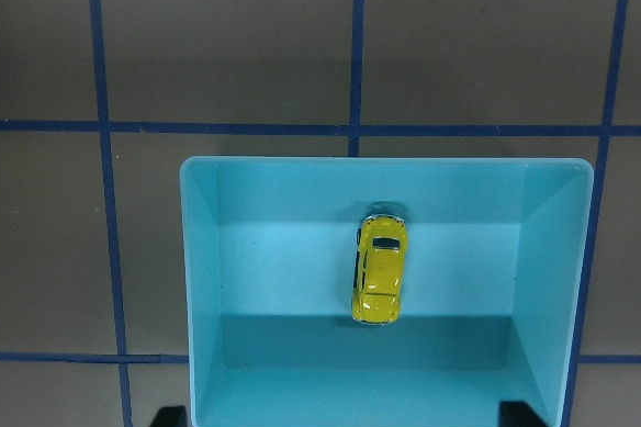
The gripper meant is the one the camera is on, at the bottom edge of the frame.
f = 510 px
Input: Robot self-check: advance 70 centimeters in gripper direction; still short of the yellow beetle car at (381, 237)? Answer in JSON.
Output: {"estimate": false}
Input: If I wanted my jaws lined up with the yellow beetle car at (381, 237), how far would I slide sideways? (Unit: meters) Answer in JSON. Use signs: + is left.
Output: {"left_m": -0.062}
